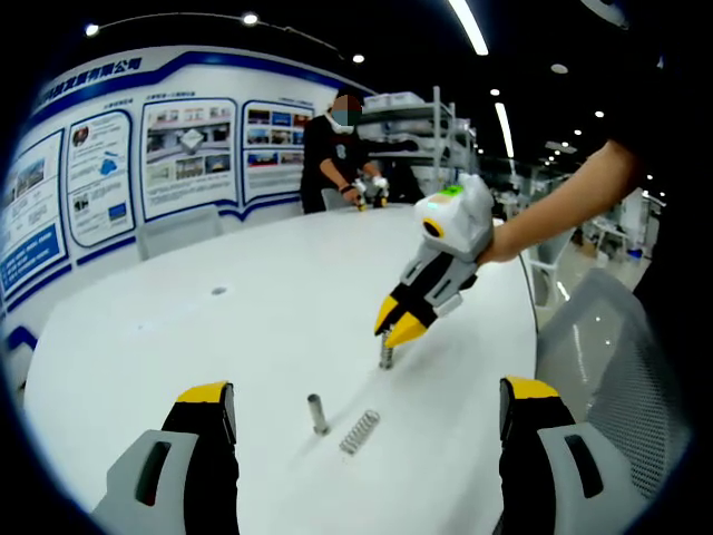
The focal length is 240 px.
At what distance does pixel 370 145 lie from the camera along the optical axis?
2.36 meters

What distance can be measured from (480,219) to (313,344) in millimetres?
273

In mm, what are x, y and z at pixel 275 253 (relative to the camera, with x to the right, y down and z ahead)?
(-271, -61, 696)

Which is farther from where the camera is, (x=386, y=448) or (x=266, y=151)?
(x=266, y=151)

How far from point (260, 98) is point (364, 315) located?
2.54 m

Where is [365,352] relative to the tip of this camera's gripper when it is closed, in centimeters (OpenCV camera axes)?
(0.0, 5.1, 19.9)

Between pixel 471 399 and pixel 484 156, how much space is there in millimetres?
5928

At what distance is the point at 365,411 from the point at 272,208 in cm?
249.3

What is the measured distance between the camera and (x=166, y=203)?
1.41m

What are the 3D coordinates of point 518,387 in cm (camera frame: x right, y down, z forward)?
(7.0, 5.1, 8.0)

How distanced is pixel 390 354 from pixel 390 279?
10.83 inches

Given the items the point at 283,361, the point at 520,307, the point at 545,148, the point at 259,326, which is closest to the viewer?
the point at 283,361

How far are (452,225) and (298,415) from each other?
0.25m

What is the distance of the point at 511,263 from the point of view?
0.65 metres

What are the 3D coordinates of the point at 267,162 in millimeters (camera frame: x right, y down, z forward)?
(-993, -1159, 2130)

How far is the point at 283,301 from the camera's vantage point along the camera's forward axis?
43.6 cm

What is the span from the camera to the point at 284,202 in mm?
2453

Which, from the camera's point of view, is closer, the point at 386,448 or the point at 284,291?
the point at 386,448

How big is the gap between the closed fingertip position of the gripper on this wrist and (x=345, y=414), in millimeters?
143

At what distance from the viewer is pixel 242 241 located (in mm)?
843

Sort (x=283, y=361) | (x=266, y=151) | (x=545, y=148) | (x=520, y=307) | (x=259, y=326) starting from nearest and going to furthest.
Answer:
1. (x=283, y=361)
2. (x=259, y=326)
3. (x=520, y=307)
4. (x=266, y=151)
5. (x=545, y=148)

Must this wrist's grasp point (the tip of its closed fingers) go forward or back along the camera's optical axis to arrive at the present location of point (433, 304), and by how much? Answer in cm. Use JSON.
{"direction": "forward", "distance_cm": 12.4}

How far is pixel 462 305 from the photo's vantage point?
1.398 feet

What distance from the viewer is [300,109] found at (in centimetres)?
218.9

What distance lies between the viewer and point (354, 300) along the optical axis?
44.5 cm

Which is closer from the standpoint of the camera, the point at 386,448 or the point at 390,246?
the point at 386,448

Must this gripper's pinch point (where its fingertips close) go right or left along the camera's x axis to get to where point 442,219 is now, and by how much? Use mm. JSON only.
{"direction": "right", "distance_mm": 73}
